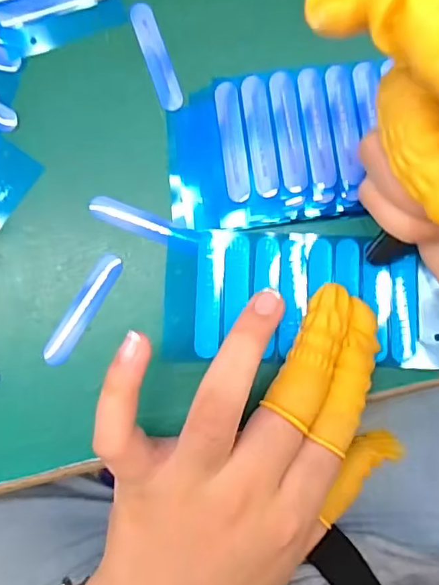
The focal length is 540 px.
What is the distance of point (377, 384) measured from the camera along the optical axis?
22.7 centimetres

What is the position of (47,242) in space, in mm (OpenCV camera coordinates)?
(-73, -22, 228)

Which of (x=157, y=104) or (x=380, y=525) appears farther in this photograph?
(x=380, y=525)

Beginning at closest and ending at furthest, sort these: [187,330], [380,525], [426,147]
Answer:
[426,147], [187,330], [380,525]

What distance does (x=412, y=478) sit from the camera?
40.2 cm

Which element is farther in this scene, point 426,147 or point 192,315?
point 192,315

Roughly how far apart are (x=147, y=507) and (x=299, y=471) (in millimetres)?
58

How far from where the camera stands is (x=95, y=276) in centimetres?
22.6

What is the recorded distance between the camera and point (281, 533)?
0.646 ft

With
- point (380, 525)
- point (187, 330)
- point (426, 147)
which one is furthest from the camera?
point (380, 525)

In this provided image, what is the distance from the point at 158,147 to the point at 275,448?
132mm

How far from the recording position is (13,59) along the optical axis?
229 mm

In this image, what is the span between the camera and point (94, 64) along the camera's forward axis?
0.232 metres

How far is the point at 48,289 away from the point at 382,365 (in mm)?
144

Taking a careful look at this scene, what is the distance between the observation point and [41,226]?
22.8 centimetres

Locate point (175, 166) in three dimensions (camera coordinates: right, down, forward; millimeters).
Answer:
(-19, -55, 229)

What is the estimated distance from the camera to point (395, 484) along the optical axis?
40.0 centimetres

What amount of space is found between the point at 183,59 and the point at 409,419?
12.09 inches

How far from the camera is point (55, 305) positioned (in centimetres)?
22.6

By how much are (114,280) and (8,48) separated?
0.112 meters

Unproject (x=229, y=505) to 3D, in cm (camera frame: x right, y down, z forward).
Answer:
(0.4, 7.4, 19.3)

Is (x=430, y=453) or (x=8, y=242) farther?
(x=430, y=453)
